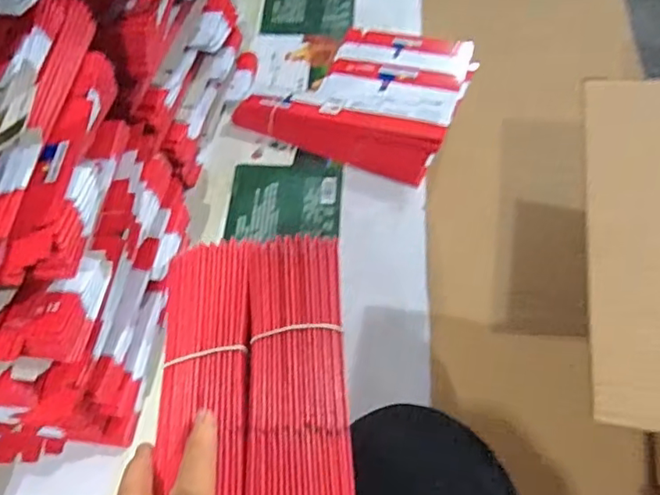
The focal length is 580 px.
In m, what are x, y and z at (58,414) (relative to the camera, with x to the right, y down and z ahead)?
(-0.274, 0.168, 0.585)

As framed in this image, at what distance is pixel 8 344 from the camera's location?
519 millimetres

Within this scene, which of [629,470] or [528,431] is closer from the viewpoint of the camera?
[629,470]

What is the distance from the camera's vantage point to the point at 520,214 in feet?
2.882

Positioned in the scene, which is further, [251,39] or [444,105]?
[251,39]

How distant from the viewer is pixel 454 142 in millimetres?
999

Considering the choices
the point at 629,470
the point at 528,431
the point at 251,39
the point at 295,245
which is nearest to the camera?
the point at 295,245

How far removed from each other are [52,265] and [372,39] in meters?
0.795

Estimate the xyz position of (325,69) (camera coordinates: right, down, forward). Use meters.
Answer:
(-0.008, -0.329, 1.066)

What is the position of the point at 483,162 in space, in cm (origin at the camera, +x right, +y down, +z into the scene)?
(25.4, -14.2, 95.9)

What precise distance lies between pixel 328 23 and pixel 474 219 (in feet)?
1.661

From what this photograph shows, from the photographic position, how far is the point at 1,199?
0.444m

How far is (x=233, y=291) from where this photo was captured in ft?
1.111

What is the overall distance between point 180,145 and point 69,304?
417mm

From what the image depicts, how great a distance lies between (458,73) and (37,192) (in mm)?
757

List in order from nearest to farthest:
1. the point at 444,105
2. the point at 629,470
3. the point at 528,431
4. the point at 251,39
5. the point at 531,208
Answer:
the point at 629,470 → the point at 528,431 → the point at 531,208 → the point at 444,105 → the point at 251,39

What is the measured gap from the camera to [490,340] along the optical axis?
0.839m

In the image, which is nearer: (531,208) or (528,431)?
(528,431)

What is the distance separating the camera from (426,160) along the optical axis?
3.069ft

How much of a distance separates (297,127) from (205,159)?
167mm

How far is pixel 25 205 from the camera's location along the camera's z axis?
503 mm

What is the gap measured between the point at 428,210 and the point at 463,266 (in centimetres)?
11.2

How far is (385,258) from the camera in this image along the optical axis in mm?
887
